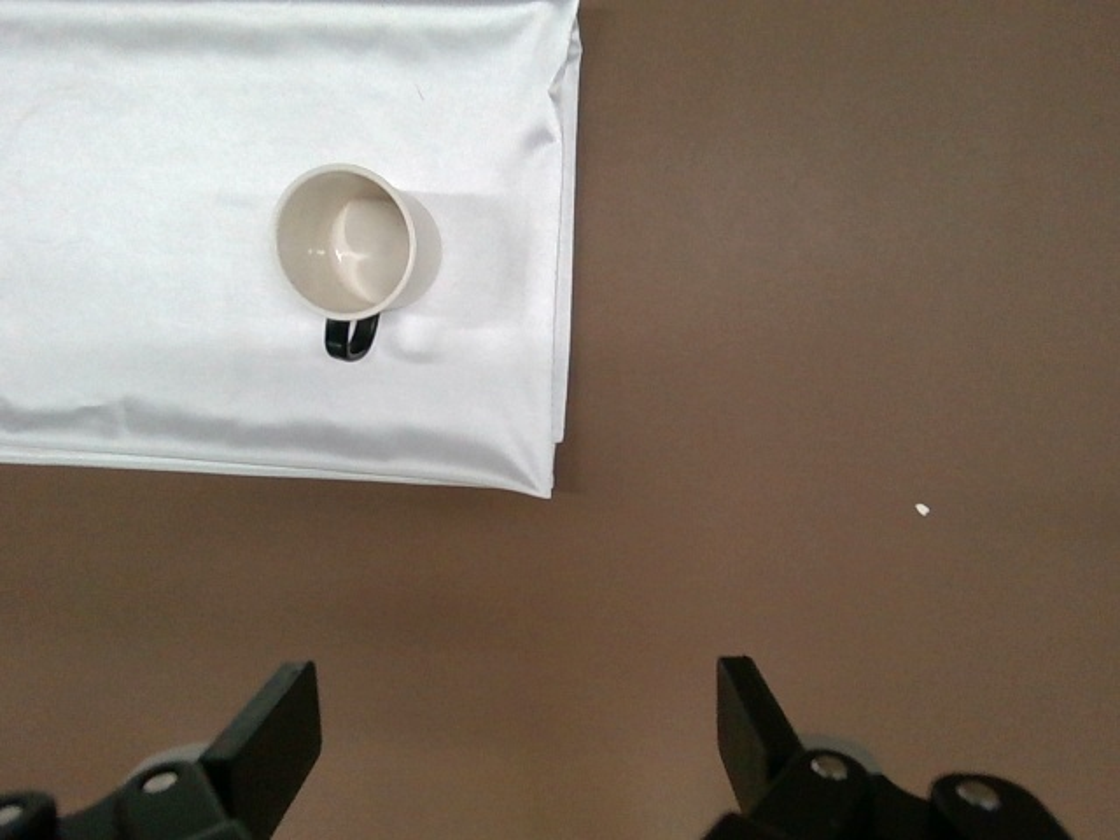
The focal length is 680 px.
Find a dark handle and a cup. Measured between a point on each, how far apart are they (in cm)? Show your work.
Dark handle: at (347, 336), depth ~ 48.7 cm
Cup: at (356, 240), depth ~ 50.4 cm
Gap across the image ~ 7.4 cm
Depth gap = 50.4 - 48.7 = 1.7 cm
Total distance = sqrt(gap across the image**2 + depth gap**2) = sqrt(7.4**2 + 1.7**2) = 7.6 cm
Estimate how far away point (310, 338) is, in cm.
52.1
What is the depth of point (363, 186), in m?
0.473
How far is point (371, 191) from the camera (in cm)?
48.0
